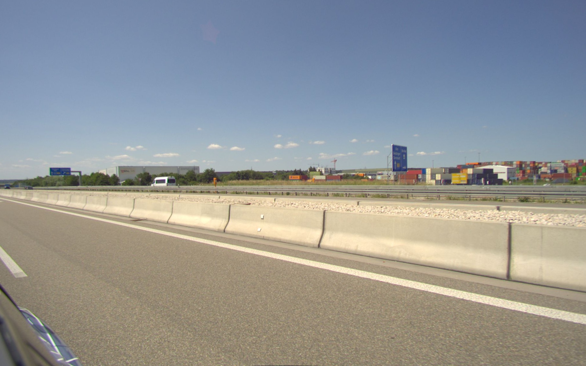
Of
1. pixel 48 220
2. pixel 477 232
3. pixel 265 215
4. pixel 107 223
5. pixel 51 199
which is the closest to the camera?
pixel 477 232

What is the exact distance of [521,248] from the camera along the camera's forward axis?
4613mm

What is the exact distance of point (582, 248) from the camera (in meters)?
4.18

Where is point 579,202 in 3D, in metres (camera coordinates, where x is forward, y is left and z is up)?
(18.56, -17.73, -1.18)

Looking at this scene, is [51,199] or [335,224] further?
[51,199]

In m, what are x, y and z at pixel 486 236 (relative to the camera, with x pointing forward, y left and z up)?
(4.91, -3.19, -0.86)

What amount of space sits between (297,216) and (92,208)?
15.2 meters

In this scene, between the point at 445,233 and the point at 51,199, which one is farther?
the point at 51,199

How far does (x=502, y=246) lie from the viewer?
4.75 meters

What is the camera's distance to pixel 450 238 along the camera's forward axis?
522 centimetres

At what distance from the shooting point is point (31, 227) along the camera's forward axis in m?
11.0

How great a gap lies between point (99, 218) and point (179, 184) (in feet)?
152

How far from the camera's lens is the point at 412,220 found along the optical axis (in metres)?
5.68

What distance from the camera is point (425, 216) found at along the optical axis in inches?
230

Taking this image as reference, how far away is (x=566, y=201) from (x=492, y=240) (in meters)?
19.3

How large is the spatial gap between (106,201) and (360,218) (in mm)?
14940

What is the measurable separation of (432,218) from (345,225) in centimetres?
175

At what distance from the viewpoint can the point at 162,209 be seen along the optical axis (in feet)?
39.6

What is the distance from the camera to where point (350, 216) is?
657 centimetres

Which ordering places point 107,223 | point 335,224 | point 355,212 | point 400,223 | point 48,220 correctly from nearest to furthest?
point 400,223, point 335,224, point 355,212, point 107,223, point 48,220

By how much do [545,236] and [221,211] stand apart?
7804mm

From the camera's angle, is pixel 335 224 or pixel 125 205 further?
pixel 125 205

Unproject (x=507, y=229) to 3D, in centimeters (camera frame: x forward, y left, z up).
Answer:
(475, -341, -72)
